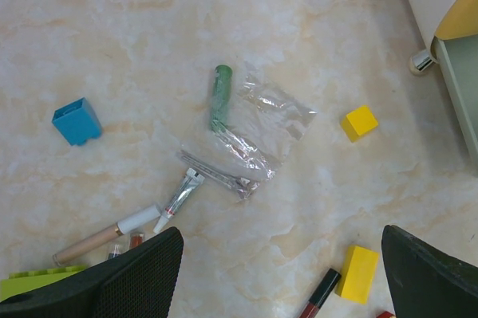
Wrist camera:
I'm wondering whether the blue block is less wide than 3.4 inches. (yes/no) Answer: yes
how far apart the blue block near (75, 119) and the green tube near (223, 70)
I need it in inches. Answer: ~5.9 inches
